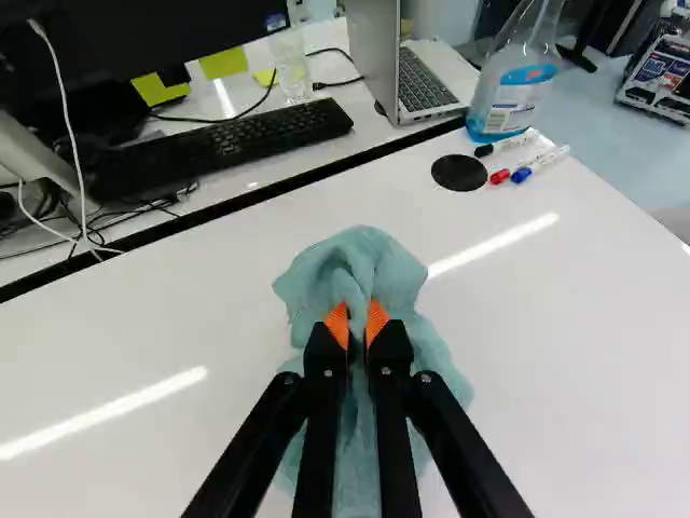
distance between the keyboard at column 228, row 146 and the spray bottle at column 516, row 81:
46 cm
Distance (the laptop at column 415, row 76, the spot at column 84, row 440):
77 cm
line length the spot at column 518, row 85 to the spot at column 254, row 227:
44 cm
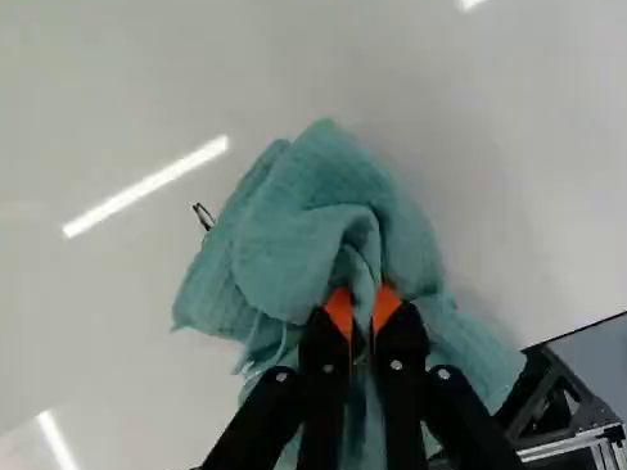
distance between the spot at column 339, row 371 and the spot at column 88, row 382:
28 cm
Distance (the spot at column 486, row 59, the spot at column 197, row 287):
22 cm
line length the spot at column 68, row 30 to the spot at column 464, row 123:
30 cm
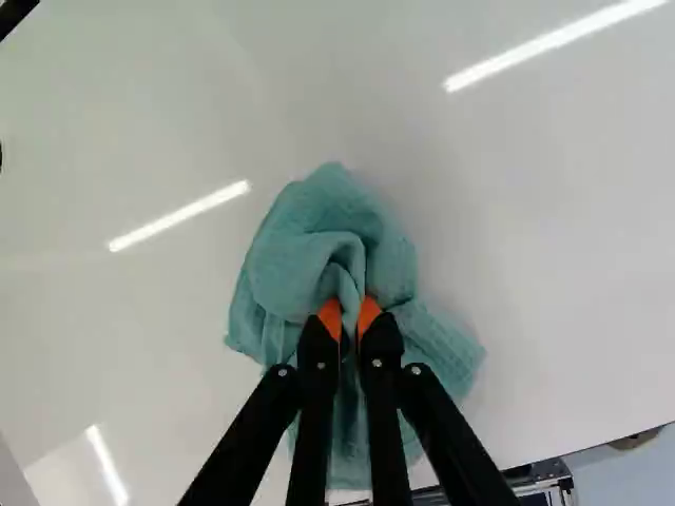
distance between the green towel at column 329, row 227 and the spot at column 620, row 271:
21 cm
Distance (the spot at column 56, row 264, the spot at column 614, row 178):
52 cm
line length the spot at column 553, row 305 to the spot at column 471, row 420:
11 cm
